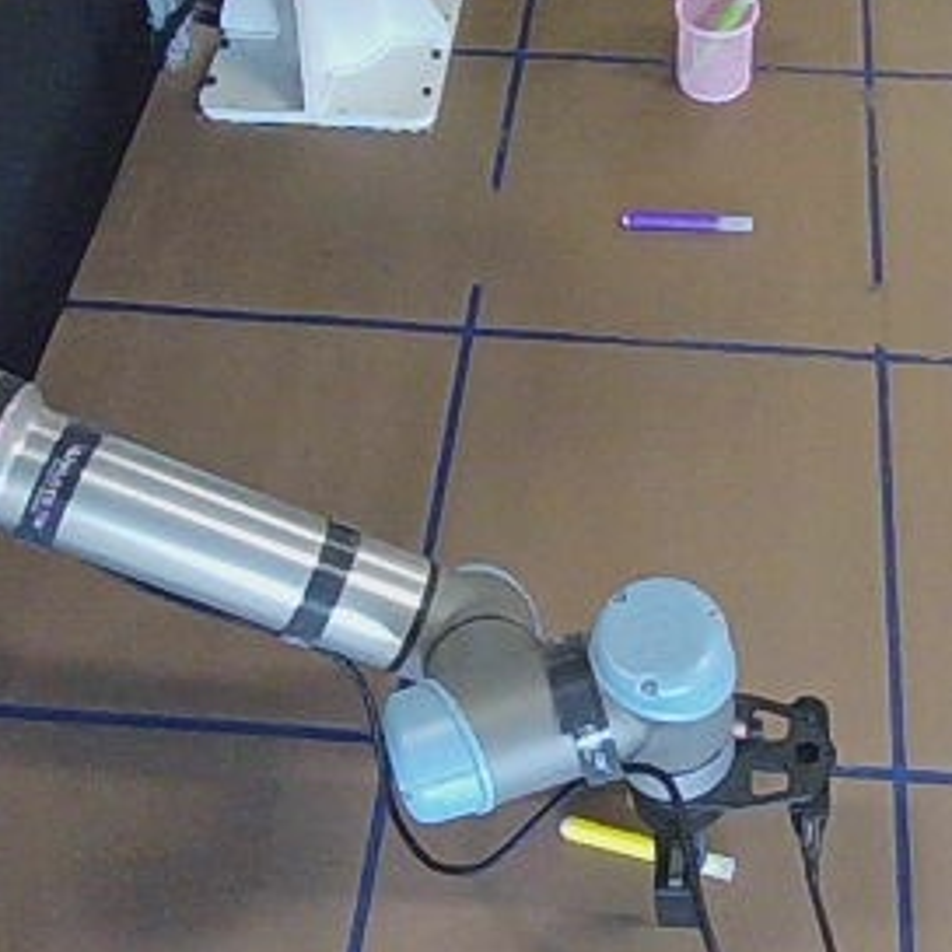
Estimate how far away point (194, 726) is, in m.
1.03
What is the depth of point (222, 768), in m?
1.01
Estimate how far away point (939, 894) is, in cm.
95.5
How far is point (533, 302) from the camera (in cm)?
127.1
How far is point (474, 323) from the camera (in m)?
1.26
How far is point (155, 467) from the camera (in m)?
0.77
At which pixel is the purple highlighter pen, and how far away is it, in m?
(698, 222), 1.327 m
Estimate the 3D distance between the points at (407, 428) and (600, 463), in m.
0.18
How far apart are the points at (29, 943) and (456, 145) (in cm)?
84.3
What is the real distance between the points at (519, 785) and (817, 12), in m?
1.09
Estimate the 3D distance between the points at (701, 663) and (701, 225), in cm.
71.7
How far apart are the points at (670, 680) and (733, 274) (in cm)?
67.9
